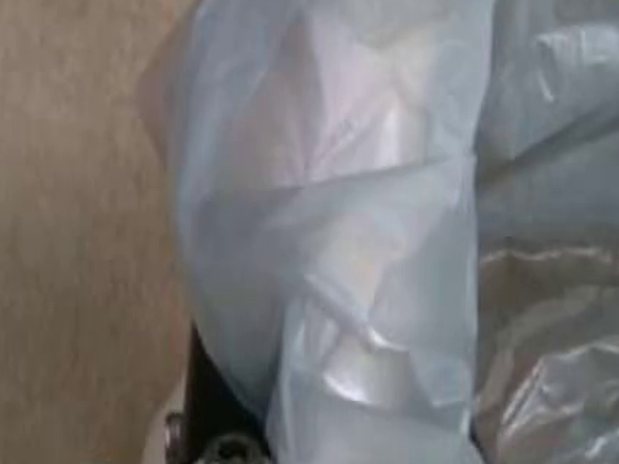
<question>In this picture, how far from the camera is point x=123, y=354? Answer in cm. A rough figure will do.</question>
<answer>Roughly 35 cm.</answer>
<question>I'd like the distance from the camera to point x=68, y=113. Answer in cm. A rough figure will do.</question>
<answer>Point x=68, y=113 sits about 37 cm away.</answer>
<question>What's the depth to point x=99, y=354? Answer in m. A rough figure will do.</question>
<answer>Depth: 0.35 m.</answer>
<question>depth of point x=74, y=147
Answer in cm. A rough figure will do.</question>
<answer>I'd estimate 36 cm.</answer>
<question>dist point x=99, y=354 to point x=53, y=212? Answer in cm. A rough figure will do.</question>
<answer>That's roughly 6 cm.</answer>
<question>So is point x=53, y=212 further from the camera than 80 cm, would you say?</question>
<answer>no</answer>
